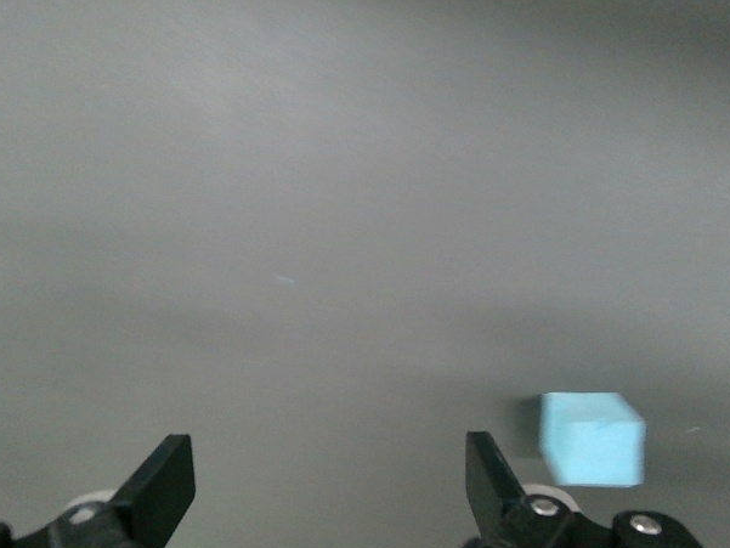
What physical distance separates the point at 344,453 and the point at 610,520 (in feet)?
0.90

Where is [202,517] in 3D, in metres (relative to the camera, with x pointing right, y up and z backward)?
(-0.180, -0.268, -0.508)

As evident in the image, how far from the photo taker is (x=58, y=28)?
425 millimetres

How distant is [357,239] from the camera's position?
0.43 m

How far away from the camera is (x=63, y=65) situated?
1.412 feet

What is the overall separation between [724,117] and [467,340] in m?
0.28

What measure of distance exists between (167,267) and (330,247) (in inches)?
6.47

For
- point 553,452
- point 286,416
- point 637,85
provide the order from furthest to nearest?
point 286,416, point 553,452, point 637,85

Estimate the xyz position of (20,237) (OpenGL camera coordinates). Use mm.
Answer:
(-347, 37, -467)

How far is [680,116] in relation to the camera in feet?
1.27

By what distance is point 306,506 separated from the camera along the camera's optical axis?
0.49 metres

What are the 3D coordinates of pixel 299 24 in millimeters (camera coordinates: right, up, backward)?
(-56, 212, -404)

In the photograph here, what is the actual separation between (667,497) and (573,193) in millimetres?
312

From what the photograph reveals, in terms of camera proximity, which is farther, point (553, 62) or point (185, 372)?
point (185, 372)

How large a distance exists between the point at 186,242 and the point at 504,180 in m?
0.30

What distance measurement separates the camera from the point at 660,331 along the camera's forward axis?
1.384ft

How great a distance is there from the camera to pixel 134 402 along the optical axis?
1.606 ft

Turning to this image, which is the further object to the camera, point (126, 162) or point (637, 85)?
point (126, 162)

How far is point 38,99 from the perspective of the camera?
0.44m

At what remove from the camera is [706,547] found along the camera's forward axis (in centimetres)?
45.7

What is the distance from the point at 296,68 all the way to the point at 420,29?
11.0 cm

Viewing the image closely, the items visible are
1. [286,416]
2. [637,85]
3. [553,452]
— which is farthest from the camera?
[286,416]
